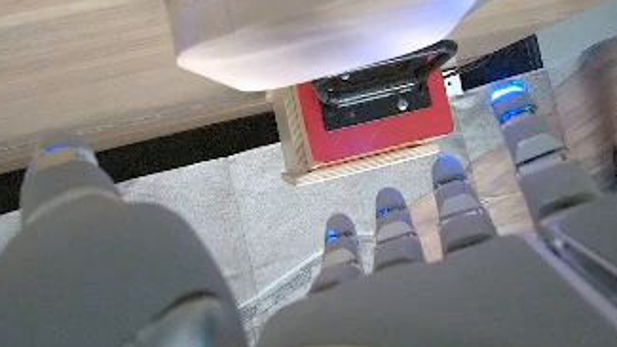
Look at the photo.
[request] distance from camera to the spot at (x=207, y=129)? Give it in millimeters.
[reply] 758
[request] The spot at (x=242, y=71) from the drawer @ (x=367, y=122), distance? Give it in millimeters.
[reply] 201
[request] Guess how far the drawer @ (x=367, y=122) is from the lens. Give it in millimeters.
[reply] 333
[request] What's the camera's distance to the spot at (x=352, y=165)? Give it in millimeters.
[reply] 416
